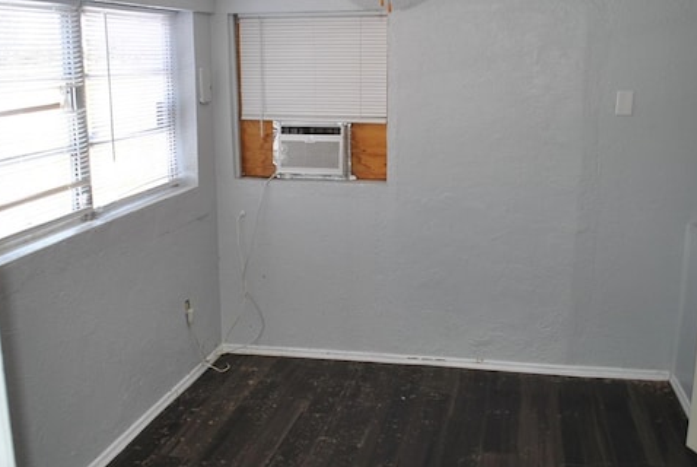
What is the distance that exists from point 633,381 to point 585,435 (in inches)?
26.9

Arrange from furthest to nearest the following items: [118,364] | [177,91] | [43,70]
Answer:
[177,91]
[118,364]
[43,70]

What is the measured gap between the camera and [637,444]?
10.5 feet

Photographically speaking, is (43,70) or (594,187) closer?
(43,70)

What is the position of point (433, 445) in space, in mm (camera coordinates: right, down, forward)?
(365, 909, 3198)

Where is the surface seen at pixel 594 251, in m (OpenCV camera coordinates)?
(1.23, 0.09, 3.74)

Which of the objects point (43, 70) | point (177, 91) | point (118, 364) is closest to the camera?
point (43, 70)

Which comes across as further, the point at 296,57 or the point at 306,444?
the point at 296,57

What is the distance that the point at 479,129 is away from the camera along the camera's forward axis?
3.71m

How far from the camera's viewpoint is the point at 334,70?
384cm

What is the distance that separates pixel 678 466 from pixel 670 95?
1665 millimetres

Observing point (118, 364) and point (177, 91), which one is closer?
point (118, 364)

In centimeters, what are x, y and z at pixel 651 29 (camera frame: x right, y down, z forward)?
(141, -95, 347)

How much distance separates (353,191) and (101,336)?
1525mm

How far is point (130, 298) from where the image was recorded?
3.18m

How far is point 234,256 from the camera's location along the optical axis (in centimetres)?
410

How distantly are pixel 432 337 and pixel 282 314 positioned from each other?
2.74 ft

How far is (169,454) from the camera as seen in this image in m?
3.10

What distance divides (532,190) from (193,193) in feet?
5.64

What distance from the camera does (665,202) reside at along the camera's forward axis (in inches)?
143

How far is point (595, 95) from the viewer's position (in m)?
3.56

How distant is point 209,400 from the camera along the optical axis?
3.60 meters

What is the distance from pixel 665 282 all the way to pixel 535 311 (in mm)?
641
